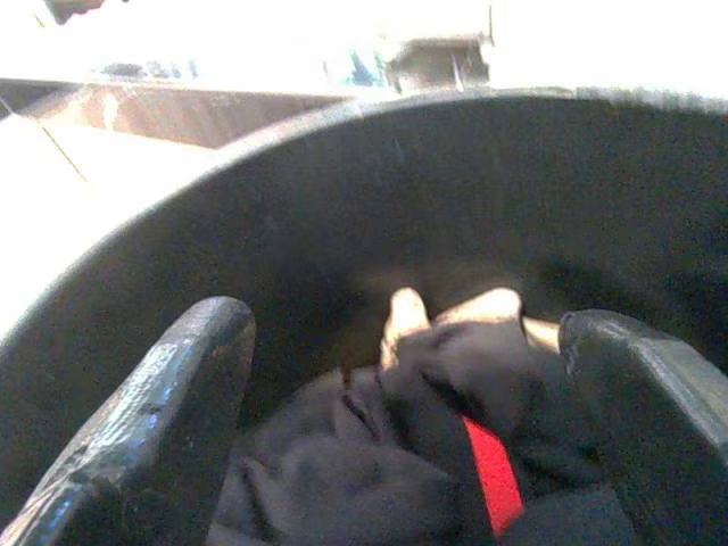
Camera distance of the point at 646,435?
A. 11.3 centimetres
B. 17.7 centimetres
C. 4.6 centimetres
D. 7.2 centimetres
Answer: D
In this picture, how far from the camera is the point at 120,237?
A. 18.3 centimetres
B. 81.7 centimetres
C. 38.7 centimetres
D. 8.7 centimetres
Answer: A
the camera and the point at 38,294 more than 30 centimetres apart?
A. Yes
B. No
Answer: B
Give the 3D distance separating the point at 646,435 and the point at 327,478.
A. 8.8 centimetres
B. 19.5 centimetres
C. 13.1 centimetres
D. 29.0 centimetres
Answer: C
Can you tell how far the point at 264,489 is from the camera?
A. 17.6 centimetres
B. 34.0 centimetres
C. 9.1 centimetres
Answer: A
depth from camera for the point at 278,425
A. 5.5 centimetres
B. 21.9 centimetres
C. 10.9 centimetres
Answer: B
